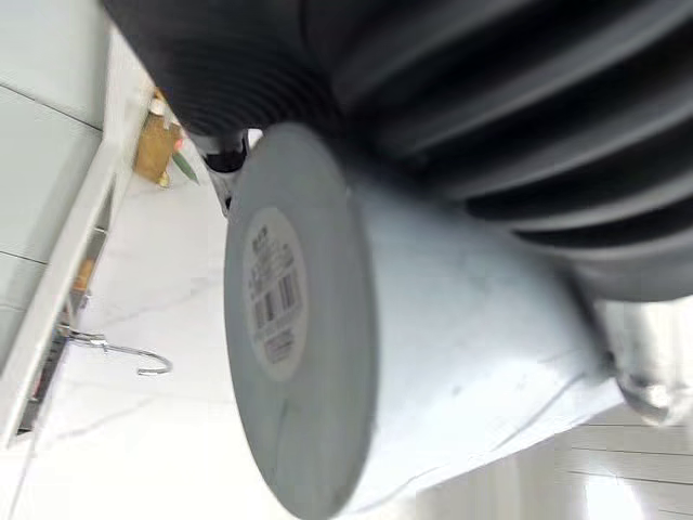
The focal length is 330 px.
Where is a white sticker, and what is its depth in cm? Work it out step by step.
Pixel: (275, 284)
Edges: (270, 207), (280, 380)
Size in the image = √((280 − 270)² + (380 − 207)²) = 173 px
Physical size ≈ 4.1 cm
Distance = focal length × physical size / size in the image = 330 × 4.1 / 173 = 7.8 cm
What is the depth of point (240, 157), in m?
0.107
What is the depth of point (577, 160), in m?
0.052
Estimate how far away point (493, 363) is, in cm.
6.5
